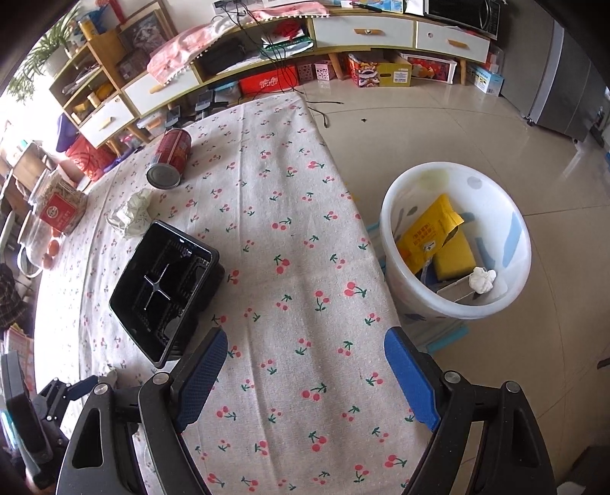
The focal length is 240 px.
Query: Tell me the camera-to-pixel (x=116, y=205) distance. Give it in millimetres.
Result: 298
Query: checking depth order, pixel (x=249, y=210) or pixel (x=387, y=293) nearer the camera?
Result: pixel (x=387, y=293)
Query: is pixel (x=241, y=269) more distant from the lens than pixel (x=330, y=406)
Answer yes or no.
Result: yes
